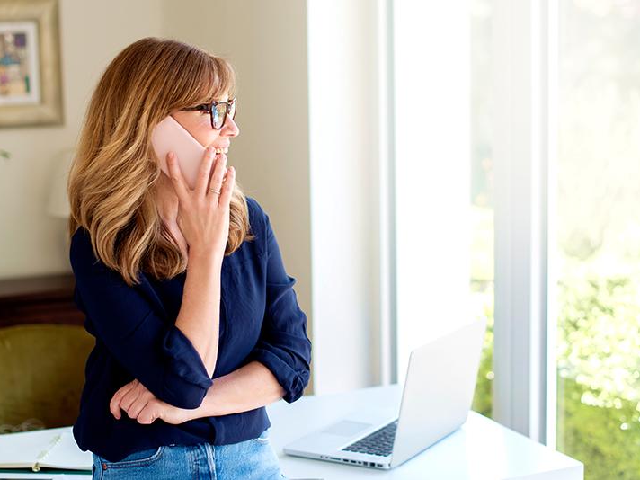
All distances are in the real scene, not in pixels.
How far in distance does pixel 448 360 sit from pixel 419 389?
14 cm

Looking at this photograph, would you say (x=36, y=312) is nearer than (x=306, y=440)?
No

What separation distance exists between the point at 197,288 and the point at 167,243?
11 centimetres

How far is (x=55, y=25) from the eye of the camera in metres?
4.04

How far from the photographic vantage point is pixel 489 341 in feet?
8.56

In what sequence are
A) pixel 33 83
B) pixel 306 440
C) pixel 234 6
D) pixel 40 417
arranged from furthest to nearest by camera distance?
pixel 33 83
pixel 234 6
pixel 40 417
pixel 306 440

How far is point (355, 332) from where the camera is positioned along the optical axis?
299 centimetres

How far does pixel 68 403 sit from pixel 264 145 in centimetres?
113

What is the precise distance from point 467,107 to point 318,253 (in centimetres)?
67

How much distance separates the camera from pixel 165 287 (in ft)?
4.87

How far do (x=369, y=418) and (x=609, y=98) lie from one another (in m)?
0.96

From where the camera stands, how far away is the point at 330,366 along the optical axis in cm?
295

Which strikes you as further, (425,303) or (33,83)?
(33,83)

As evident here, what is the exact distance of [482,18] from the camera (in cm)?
252

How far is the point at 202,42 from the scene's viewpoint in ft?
12.2

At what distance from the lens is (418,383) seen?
6.02ft

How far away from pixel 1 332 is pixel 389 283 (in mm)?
1222

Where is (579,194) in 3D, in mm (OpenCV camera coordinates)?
(645, -113, 2227)

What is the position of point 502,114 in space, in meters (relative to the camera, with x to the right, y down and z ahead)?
(0.49, -0.33, 2.38)

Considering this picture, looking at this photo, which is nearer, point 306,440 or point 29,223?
point 306,440

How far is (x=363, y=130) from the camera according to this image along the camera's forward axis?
295 cm

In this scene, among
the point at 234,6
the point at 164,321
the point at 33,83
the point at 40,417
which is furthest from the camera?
the point at 33,83

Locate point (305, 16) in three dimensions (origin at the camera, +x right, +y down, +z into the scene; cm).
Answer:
(-5, -70, 281)
